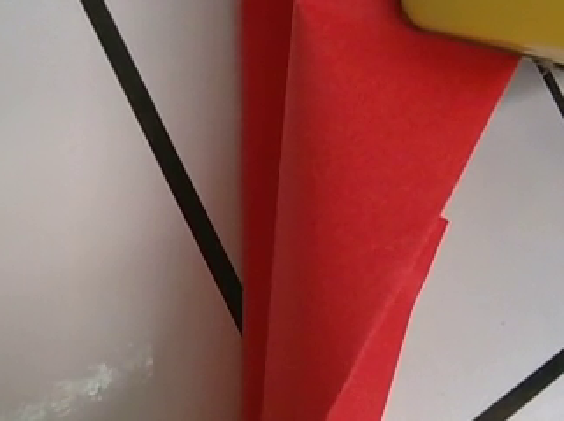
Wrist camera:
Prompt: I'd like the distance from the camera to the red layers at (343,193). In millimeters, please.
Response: 91

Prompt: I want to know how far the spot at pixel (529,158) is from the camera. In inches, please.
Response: 6

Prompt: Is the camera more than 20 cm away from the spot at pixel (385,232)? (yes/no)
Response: No.

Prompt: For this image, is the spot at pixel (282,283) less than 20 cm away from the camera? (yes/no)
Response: Yes.

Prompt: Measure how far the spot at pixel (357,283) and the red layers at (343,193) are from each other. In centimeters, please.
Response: 1

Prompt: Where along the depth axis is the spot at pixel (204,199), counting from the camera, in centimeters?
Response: 11

